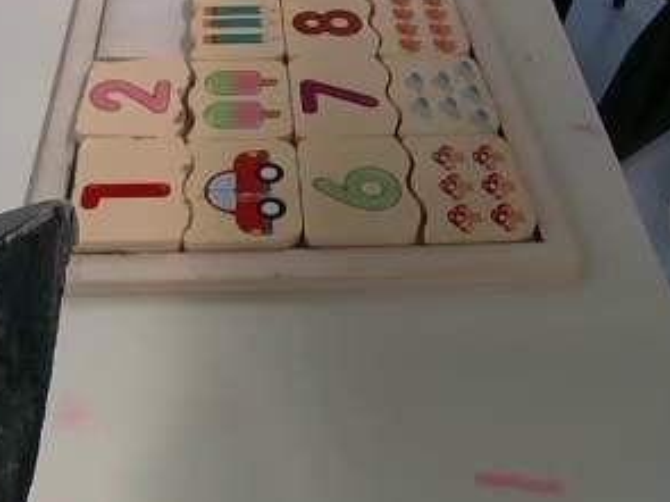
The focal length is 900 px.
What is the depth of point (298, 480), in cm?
17.0
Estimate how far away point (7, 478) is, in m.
0.08
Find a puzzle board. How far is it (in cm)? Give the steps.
Position in the image: (285, 110)
Edges: (51, 94), (511, 83)
Apparent span = √((511 - 51)² + (94 - 83)²) = 460 px
Actual span ≈ 13.6 cm
Depth = focal length · actual span / apparent span = 900 · 13.6 / 460 = 26.6 cm
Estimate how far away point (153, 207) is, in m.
0.22
